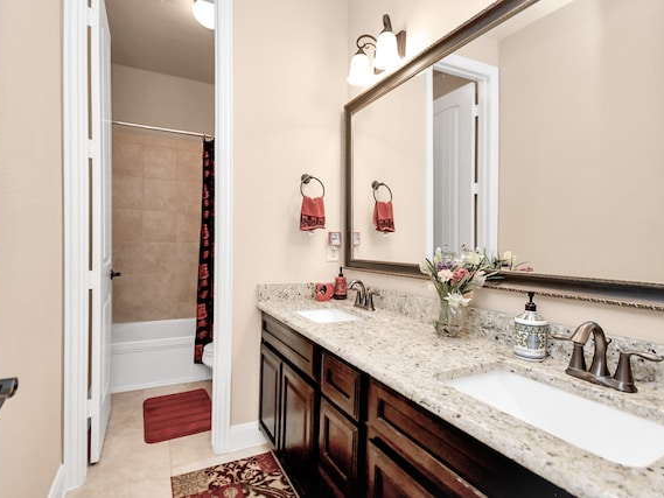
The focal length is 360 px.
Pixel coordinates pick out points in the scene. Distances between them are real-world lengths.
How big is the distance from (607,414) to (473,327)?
56 centimetres

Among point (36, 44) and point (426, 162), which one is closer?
point (36, 44)

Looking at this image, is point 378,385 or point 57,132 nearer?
point 378,385

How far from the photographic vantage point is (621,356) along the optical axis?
902mm

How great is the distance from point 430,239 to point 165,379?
242 cm

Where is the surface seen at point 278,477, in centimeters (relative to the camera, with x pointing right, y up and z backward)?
(-27, -114, -176)

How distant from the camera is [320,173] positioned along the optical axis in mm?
2221

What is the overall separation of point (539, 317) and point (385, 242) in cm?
96

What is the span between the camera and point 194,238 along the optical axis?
3.53 metres

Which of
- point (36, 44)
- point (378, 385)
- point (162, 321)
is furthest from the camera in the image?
point (162, 321)

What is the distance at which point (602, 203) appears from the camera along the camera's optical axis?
3.41 ft

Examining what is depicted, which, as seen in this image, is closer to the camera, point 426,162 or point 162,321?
point 426,162

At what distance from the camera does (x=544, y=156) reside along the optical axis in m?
1.20

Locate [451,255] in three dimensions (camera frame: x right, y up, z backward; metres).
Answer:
(0.50, -0.03, -1.52)

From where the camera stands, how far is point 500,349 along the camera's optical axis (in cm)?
123

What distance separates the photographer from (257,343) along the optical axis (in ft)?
6.71

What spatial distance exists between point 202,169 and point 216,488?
2.55 m

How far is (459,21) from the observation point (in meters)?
1.51

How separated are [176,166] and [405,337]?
9.84ft

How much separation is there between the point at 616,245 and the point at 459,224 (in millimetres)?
578

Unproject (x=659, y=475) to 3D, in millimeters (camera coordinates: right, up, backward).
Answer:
(511, -353, -573)

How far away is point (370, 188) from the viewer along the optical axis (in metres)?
2.07

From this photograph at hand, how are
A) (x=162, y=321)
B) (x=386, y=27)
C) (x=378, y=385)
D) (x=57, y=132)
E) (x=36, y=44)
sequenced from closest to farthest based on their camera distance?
(x=378, y=385) < (x=36, y=44) < (x=57, y=132) < (x=386, y=27) < (x=162, y=321)
